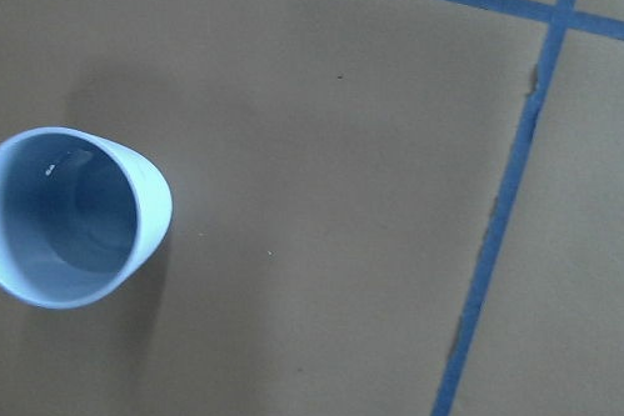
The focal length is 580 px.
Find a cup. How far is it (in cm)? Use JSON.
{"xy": [70, 210], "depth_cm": 33.6}
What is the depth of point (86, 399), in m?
0.361
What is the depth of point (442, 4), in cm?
32.5
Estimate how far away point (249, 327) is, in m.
0.348
